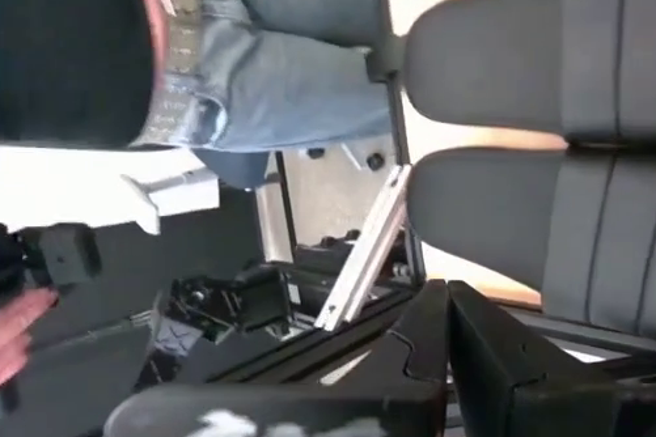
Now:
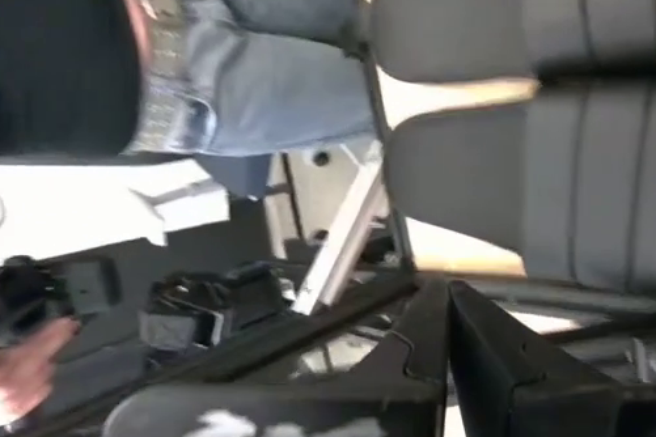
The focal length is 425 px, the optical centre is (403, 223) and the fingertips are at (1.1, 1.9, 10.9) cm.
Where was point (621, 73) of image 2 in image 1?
[646, 150]
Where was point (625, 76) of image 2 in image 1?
[649, 153]
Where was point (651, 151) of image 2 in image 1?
out of view
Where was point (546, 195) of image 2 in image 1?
[570, 246]
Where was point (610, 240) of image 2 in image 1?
[625, 290]
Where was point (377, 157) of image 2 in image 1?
[398, 181]
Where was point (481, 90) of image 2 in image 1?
[508, 134]
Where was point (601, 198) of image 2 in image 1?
[620, 253]
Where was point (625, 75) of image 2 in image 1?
[649, 151]
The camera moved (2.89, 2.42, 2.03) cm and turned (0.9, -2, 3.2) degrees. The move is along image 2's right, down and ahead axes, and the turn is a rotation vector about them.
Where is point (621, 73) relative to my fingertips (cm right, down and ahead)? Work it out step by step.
Match in image 1: (646, 150)
Lens distortion: small
Without the rotation = (646, 150) rotated by (-0.9, 2, -3.2) degrees = (661, 141)
Parallax in y = 141 − 73 = 68 px
Pixels from centre = 141 − 223 = -82 px
Depth = (focal length × move down − pixels from centre × move ahead) ÷ parallax = (425 × 2.42 − (-82) × 2.03) ÷ 68 = (1028.5 − (-166.46)) ÷ 68 = 1194.96 ÷ 68 = 17.6 cm
Right of the camera = (x − centre x) × depth ÷ focal length = (621 − 403) × 17.6 ÷ 425 = 9.0 cm
Down from the camera = (y − centre y) × depth ÷ focal length = (73 − 223) × 17.6 ÷ 425 = -6.2 cm
Offset = (right, down, depth) − fingertips = (9.0, -6.2, 17.6) − (1.1, 1.9, 10.9) = (7.9, -8.1, 6.7) cm
Would closing now pinch that exact spot? no
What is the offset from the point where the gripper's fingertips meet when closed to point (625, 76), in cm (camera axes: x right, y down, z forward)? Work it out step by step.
Match in image 1: (649, 153)
Lens distortion: small
Without the rotation = (649, 153) rotated by (-0.9, 2, -3.2) degrees = (664, 144)
Parallax in y = 144 − 76 = 68 px
Pixels from centre = 144 − 223 = -79 px
Depth = (focal length × move down − pixels from centre × move ahead) ÷ parallax = (425 × 2.42 − (-79) × 2.03) ÷ 68 = (1028.5 − (-160.37)) ÷ 68 = 1188.87 ÷ 68 = 17.5 cm
Right of the camera ≈ 9.3 cm
Down from the camera ≈ -6.1 cm
Offset = (right, down, depth) − fingertips = (9.3, -6.1, 17.5) − (1.1, 1.9, 10.9) = (8.2, -8.0, 6.6) cm
Would closing now pinch that exact spot? no
